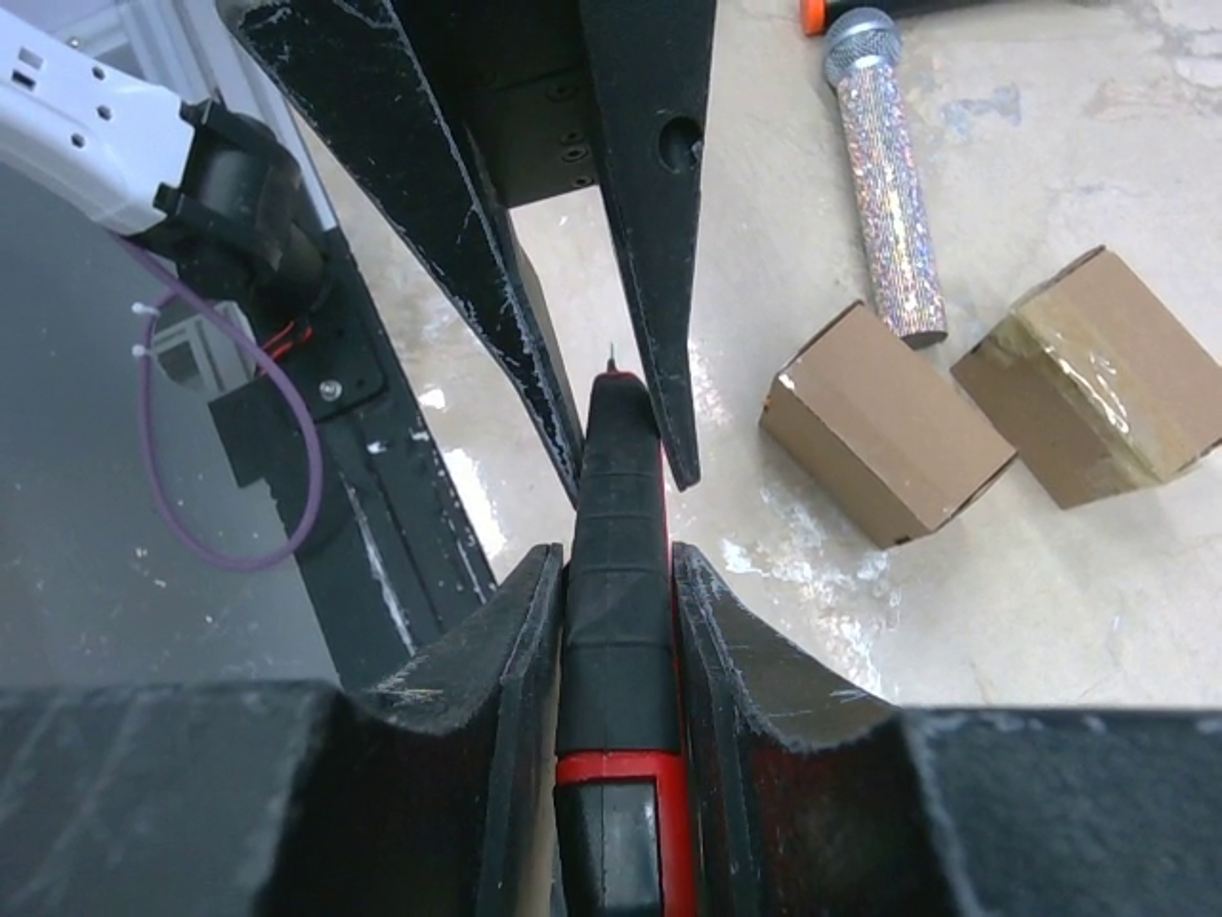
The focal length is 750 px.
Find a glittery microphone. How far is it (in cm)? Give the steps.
Location: (888, 172)
Edge pixels: (854, 183), (916, 173)
Apparent size = sqrt((916 - 854)^2 + (183 - 173)^2) = 63 px
Real size ≈ 3.8 cm
Depth = focal length * real size / apparent size = 750 * 3.8 / 63 = 45.2 cm
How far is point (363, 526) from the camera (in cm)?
47.9
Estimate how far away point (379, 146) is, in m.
0.12
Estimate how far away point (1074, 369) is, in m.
0.37
